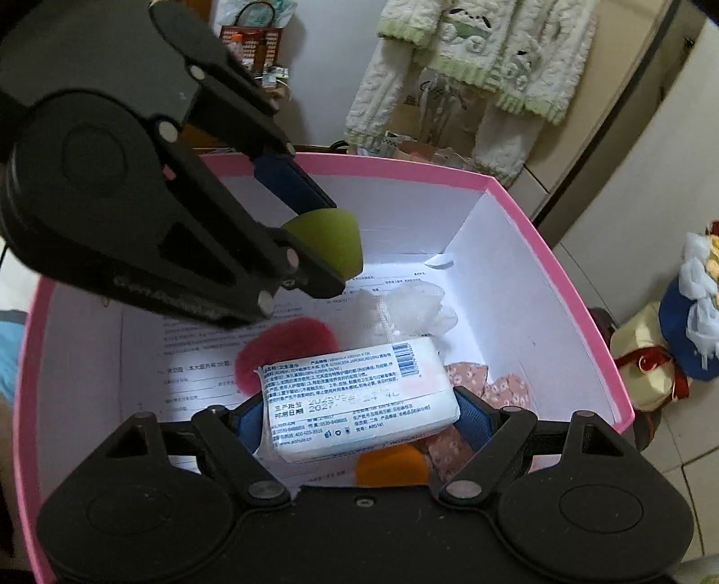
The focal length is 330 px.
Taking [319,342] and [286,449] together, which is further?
[319,342]

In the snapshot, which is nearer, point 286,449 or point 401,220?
point 286,449

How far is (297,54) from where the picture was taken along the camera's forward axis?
98.2 cm

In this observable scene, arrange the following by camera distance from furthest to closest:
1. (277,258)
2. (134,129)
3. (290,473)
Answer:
(290,473) → (277,258) → (134,129)

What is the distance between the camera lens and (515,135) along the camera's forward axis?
2.758ft

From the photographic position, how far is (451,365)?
0.762 ft

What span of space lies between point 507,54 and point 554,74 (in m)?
0.142

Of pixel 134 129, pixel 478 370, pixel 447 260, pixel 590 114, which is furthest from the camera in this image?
pixel 590 114

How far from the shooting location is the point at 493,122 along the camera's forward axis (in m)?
0.851

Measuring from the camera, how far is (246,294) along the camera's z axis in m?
0.088

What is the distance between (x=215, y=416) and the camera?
8.3cm

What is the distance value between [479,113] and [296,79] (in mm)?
726

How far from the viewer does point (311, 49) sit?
0.973 m

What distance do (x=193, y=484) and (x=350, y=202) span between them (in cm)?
19.6

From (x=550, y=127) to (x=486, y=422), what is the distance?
107.2cm

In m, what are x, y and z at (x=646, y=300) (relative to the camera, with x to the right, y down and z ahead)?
(0.654, -0.039, 0.567)

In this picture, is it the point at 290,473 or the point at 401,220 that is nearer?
the point at 290,473

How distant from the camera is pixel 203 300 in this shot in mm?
75

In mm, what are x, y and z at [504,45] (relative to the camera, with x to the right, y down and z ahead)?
(344, -663, 558)

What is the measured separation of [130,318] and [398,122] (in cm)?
127.1

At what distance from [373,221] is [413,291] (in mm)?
61

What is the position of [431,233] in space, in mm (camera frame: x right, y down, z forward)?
(56, -70, 270)

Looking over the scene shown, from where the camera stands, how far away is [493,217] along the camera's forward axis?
23.8 centimetres
